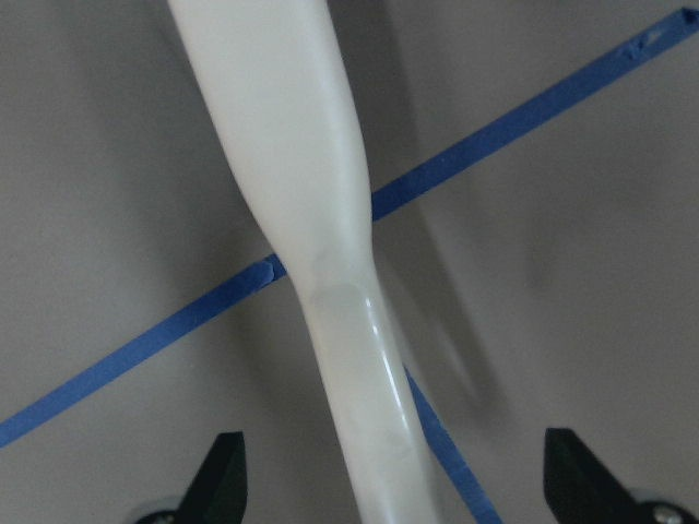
The estimated depth of the spot at pixel x=162, y=177 from the camera is 19.3 centimetres.
The depth gap between the spot at pixel x=568, y=35 and the farther spot at pixel x=411, y=329 is 3.1 centimetres.
The spot at pixel x=1, y=429 lies at roughly 22.6 centimetres from the camera.
The distance from the camera to the spot at pixel x=261, y=146 is 13.2 centimetres.
From where the picture was taken, the spot at pixel x=434, y=60 is about 17.9 centimetres away.
The distance between the lens and the spot at pixel x=585, y=112 is 18.2 centimetres.
